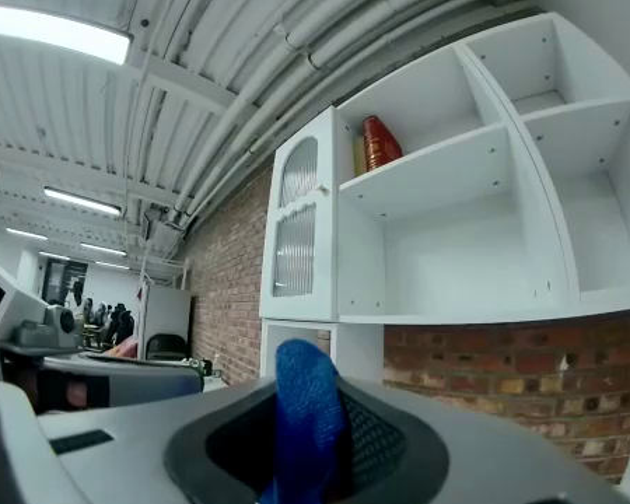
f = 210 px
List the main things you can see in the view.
White shelving cabinet, books, fuzzy blue object, ceiling pipes, lights, wall

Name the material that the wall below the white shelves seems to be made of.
Brick

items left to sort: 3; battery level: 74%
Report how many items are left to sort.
There are 3 items left to sort.

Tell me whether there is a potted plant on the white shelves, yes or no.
No, there is no potted plant on the white shelves.

Which one is deeper in the image, point <151, 266> or the spot at pixel <301, 452>?
point <151, 266>

